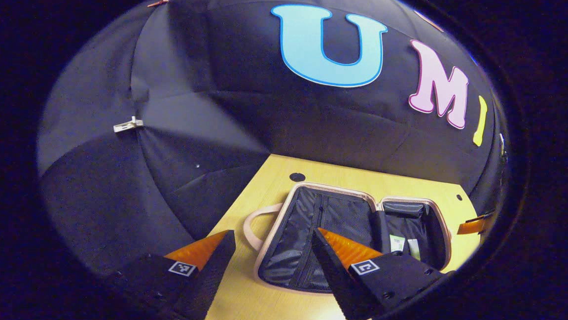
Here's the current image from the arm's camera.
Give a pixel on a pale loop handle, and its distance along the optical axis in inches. (x=250, y=225), 13 inches
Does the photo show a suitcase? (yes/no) yes
